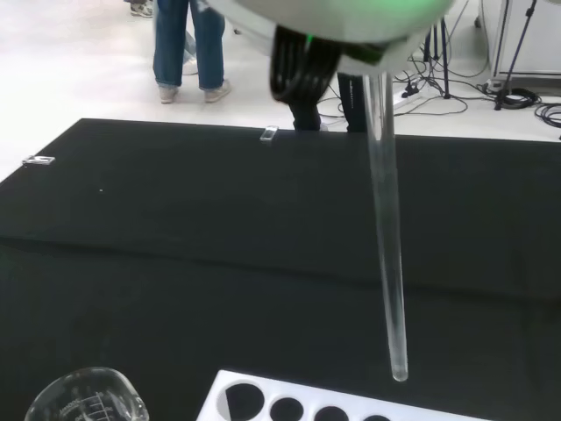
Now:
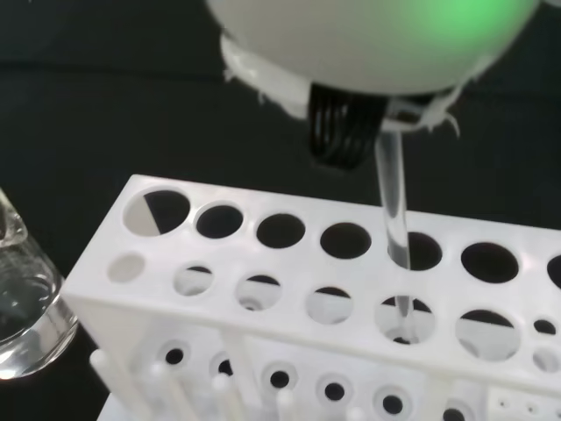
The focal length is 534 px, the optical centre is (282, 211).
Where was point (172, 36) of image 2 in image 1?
[218, 230]
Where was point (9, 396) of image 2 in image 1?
out of view
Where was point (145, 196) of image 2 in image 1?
[228, 387]
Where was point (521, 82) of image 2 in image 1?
[495, 284]
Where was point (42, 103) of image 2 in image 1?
[117, 287]
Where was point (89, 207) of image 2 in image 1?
[161, 381]
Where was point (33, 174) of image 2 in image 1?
[113, 350]
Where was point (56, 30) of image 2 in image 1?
[124, 221]
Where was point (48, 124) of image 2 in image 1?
[123, 305]
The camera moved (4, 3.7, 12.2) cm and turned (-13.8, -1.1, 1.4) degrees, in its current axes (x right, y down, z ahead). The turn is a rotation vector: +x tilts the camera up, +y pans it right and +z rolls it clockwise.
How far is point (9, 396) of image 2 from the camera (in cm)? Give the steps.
In image 1: out of view, so can't triangulate
Depth by eye ≈ 28.9 cm
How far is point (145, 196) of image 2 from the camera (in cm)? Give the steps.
In image 1: (228, 387)
Lens distortion: small
With the camera's turn undone = (228, 387) rotated by (13.8, 1.1, -1.4) degrees = (243, 253)
Parallax in x = 243 - 145 = 98 px
Pixels from centre = 243 - 282 = -39 px
Depth = (focal length · move right - pixels from centre · move ahead) / parallax = (534 · 4 - (-39) · 12.2) / 98 = (2136 - (-475.8)) / 98 = 2611.8 / 98 = 26.7 cm
